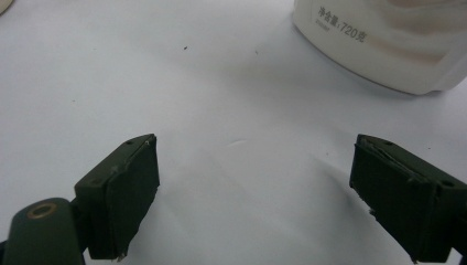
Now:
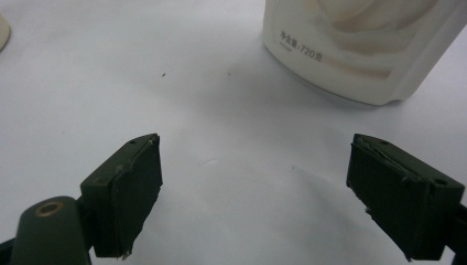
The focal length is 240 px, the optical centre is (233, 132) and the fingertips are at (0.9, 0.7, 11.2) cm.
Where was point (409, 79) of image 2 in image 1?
[461, 66]
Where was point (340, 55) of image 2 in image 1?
[388, 35]
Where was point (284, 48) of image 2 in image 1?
[321, 26]
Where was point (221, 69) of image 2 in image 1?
[248, 46]
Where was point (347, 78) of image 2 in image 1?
[390, 62]
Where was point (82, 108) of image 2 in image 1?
[94, 77]
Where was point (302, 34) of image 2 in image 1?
[346, 10]
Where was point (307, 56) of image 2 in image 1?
[348, 36]
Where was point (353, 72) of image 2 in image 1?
[398, 55]
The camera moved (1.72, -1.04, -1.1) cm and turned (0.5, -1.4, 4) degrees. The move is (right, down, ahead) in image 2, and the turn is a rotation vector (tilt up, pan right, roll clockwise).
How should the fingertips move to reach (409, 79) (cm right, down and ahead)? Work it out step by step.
Match in image 1: (461, 66)
Lens distortion: small
Corrected for the turn = (461, 66) rotated by (-0.5, 1.4, -4) degrees = (467, 50)
Disparity in x = 467 - 409 = 58 px
Pixels from centre = 467 - 233 = 234 px
Depth = (focal length × move right - pixels from centre × move ahead) / disparity = (240 × 1.72 - 234 × (-1.1)) / 58 = (412.8 - (-257.4)) / 58 = 670.2 / 58 = 11.6 cm
Right of the camera = (x - centre x) × depth / focal length = (409 - 233) × 11.6 / 240 = 8.5 cm
Down from the camera = (y - centre y) × depth / focal length = (79 - 132) × 11.6 / 240 = -2.6 cm
From the fingertips = (right, down, depth) - fingertips = (8.5, -2.6, 11.6) - (0.9, 0.7, 11.2) = (7.6, -3.3, 0.4) cm
Is that point where the fingertips would close? no
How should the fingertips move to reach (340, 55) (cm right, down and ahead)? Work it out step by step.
Match in image 1: (388, 35)
Lens distortion: small
Corrected for the turn = (388, 35) rotated by (-0.5, 1.4, -4) degrees = (389, 25)
Disparity in x = 389 - 340 = 49 px
Pixels from centre = 389 - 233 = 156 px
Depth = (focal length × move right - pixels from centre × move ahead) / disparity = (240 × 1.72 - 156 × (-1.1)) / 49 = (412.8 - (-171.6)) / 49 = 584.4 / 49 = 11.9 cm
Right of the camera = (x - centre x) × depth / focal length = (340 - 233) × 11.9 / 240 = 5.3 cm
Down from the camera = (y - centre y) × depth / focal length = (55 - 132) × 11.9 / 240 = -3.8 cm
From the fingertips = (right, down, depth) - fingertips = (5.3, -3.8, 11.9) - (0.9, 0.7, 11.2) = (4.4, -4.5, 0.7) cm
Is that point where the fingertips would close? no
